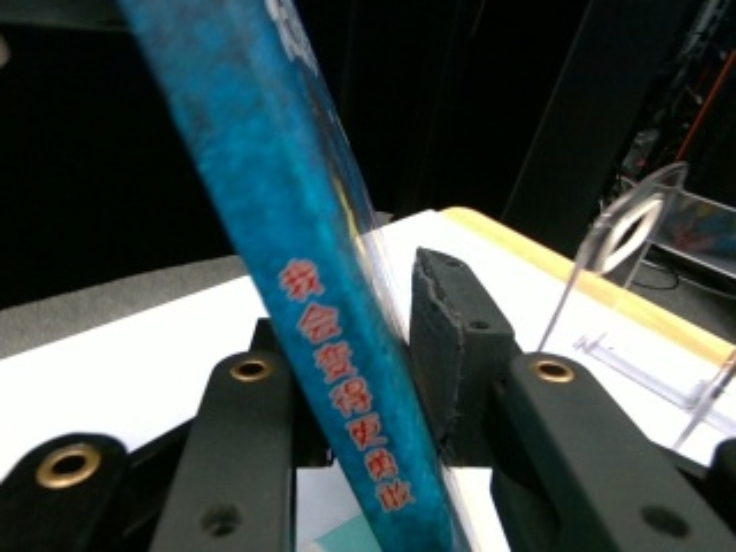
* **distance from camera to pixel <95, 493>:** 0.05 m.
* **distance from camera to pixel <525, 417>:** 0.07 m.
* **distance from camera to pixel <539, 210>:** 1.56 m.
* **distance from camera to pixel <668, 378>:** 0.37 m.
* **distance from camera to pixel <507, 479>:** 0.08 m.
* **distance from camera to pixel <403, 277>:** 0.44 m.
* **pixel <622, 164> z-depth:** 1.69 m.
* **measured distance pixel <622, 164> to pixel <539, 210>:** 0.38 m.
